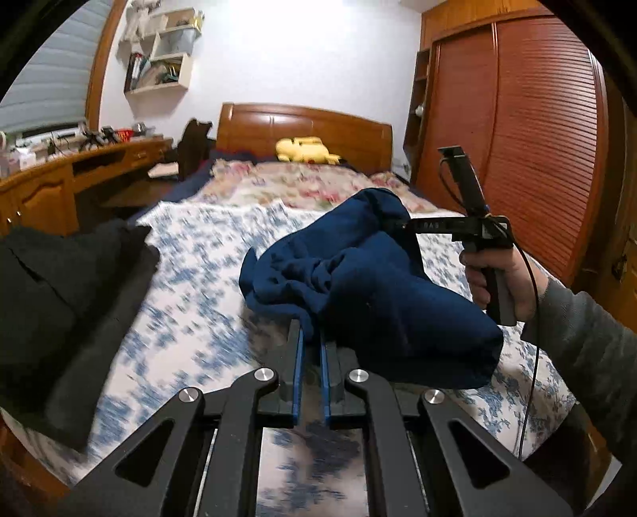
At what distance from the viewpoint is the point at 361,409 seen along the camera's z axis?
6.6 centimetres

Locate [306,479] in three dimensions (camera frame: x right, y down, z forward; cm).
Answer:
(-0.5, 15.6, 13.2)

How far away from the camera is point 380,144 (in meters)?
1.731

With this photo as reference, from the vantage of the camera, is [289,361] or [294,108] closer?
[289,361]

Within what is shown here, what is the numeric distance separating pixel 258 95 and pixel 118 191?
1.198 metres

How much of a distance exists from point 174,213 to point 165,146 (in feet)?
4.168

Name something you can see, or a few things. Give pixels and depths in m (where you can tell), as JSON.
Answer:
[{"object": "wall shelves", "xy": [159, 52]}, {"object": "headboard", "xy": [303, 127], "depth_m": 1.591}, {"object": "desk", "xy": [80, 167]}, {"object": "yellow plush toy", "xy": [307, 150], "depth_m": 1.503}, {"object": "navy blue garment", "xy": [358, 278]}]

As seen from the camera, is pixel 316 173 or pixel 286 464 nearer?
pixel 286 464

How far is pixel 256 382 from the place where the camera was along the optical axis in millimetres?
73

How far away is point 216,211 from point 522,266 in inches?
28.28

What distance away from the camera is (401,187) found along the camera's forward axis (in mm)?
1507

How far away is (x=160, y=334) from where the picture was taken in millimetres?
250

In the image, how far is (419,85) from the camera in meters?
1.437

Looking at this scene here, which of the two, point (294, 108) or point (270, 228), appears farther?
point (294, 108)

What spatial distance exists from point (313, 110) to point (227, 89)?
691 mm

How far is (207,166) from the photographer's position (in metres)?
1.260

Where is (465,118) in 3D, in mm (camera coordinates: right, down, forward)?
(880, -868, 1022)

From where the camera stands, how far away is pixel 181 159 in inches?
39.16
